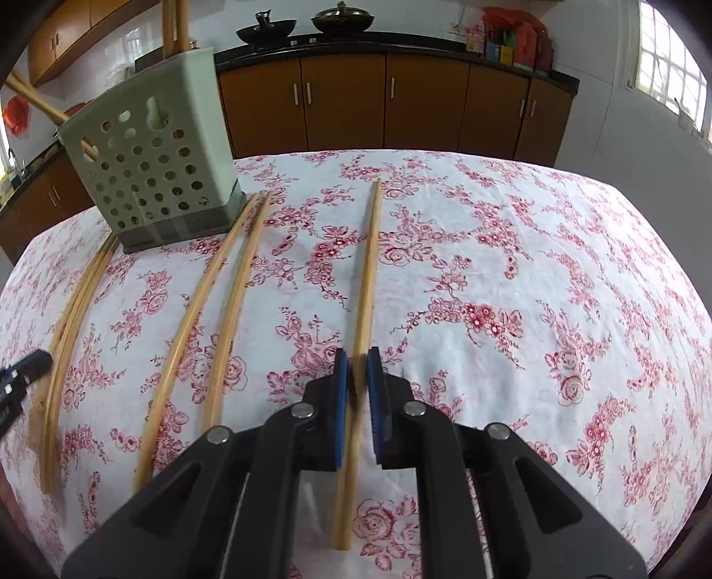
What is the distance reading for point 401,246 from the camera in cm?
18.2

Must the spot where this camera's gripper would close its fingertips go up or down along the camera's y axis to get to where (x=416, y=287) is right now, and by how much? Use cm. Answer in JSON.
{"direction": "up", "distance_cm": 3.8}

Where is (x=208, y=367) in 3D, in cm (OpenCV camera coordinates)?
(-7.7, 4.1, 12.5)

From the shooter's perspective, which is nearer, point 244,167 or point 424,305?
point 424,305

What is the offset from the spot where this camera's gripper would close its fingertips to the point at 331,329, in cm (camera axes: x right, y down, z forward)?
(-1.3, -1.6, 1.2)

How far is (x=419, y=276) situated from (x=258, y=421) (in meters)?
0.12

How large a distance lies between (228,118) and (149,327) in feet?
4.19

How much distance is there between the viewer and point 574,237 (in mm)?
198

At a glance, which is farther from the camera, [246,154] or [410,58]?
[246,154]

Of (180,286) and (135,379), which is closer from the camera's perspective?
(135,379)

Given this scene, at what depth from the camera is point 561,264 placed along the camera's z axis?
0.17 metres

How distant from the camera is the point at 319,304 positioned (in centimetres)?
15.1

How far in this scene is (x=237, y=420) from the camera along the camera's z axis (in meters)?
0.11

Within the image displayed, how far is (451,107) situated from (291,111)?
767 mm

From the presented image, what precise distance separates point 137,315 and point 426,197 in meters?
0.25

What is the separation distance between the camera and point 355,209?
0.21m

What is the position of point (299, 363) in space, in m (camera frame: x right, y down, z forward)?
(-0.027, 0.035, 0.129)

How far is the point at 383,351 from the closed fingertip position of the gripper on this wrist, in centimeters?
1.5

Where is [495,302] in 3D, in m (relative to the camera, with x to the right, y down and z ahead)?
(0.085, 0.007, 0.151)

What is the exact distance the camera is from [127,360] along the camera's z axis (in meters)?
0.12

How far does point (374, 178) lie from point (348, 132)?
111.9cm

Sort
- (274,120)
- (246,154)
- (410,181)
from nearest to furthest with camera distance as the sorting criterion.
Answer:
1. (410,181)
2. (274,120)
3. (246,154)

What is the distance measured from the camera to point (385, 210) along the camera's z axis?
209 millimetres

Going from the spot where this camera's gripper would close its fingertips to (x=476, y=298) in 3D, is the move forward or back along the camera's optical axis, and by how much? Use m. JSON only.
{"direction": "forward", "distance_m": 0.025}

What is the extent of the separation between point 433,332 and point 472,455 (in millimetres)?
79

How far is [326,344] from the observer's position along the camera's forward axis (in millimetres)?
136

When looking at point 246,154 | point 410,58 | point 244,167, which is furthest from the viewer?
point 246,154
